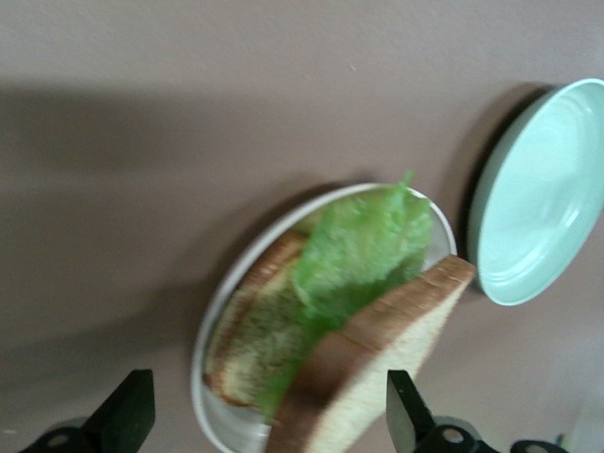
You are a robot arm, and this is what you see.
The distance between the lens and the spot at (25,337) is 17.3 cm.
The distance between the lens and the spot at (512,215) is 35.2 cm.
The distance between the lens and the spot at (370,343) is 16.9 cm.
